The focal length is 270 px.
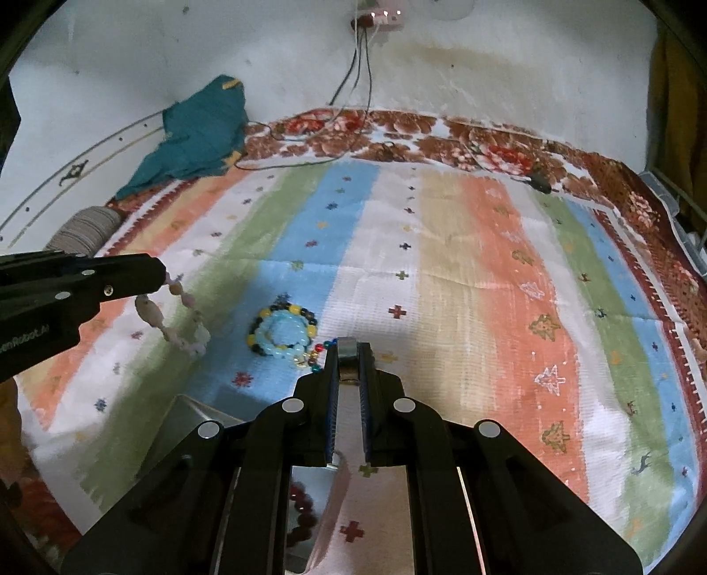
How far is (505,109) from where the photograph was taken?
66.4 cm

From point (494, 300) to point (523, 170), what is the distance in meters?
0.55

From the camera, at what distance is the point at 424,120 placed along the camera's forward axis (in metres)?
0.73

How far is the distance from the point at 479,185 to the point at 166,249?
66.3 cm

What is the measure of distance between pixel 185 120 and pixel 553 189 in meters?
1.30

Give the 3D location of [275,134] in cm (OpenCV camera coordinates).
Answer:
(-26.7, -52.9, 79.9)

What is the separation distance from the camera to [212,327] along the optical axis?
0.973 ft

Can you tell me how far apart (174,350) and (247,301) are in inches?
4.46

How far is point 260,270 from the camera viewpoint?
367 mm

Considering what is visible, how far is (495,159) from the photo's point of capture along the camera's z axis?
62.9cm

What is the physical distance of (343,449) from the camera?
7.95 inches

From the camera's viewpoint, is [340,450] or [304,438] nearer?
[304,438]

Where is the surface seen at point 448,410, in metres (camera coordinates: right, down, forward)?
(0.087, 0.111, 0.220)

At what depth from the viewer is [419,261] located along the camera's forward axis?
1.173 feet

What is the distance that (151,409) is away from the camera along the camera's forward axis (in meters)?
0.21

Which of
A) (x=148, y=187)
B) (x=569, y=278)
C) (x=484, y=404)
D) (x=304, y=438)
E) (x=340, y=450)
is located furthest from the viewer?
(x=148, y=187)

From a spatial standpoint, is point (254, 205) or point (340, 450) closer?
point (340, 450)
